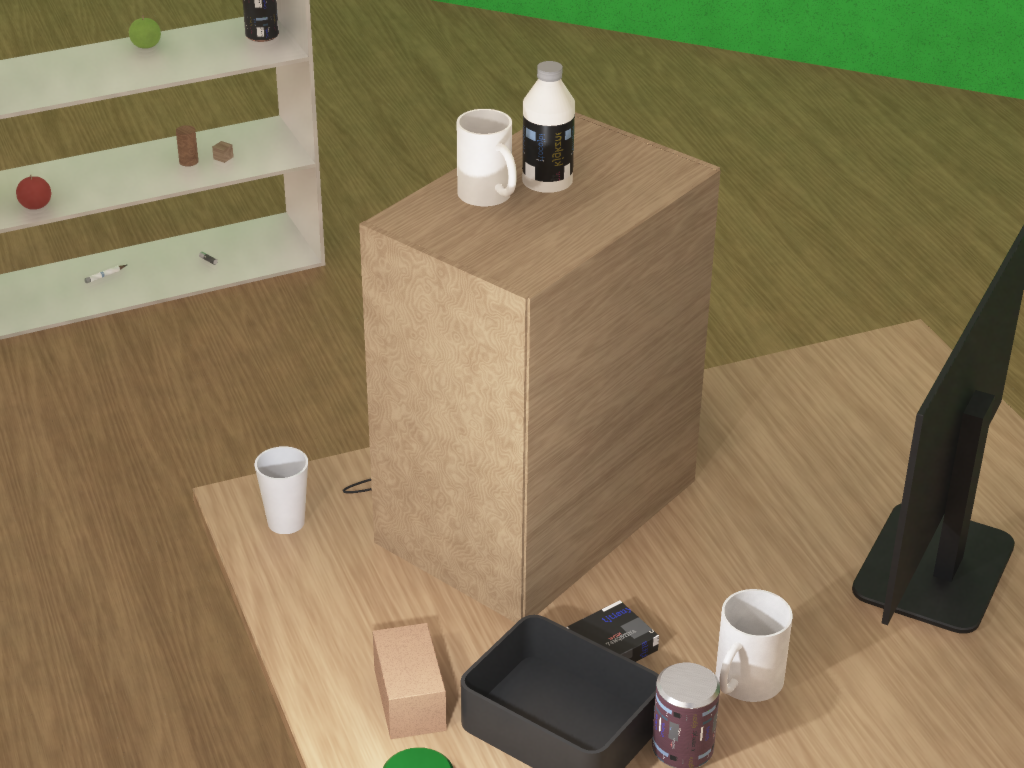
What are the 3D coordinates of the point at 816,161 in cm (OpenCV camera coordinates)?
(78.1, -57.1, 481.5)

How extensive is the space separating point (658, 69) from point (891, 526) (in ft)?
9.432

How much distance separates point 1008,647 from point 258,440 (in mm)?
1875

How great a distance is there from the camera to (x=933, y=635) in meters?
2.408

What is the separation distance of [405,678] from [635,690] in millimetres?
281

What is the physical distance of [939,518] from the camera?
2.403m

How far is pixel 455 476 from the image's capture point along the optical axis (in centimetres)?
235.9

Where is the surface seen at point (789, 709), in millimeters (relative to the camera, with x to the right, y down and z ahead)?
(340, 399, 2300)

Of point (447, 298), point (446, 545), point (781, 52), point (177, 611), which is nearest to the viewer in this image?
point (447, 298)

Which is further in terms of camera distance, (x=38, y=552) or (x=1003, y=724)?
(x=38, y=552)

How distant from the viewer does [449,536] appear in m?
2.427

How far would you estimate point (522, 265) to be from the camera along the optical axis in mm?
2178

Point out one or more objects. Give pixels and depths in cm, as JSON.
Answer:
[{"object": "cup", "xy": [283, 487], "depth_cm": 249.9}, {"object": "bottle", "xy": [548, 132], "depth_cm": 226.5}]

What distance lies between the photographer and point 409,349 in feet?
7.546

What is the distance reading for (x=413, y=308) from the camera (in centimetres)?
225.8

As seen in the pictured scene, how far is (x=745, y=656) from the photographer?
226.9 cm

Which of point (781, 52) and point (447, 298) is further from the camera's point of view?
point (781, 52)

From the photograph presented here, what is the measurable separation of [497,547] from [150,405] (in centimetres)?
174.9
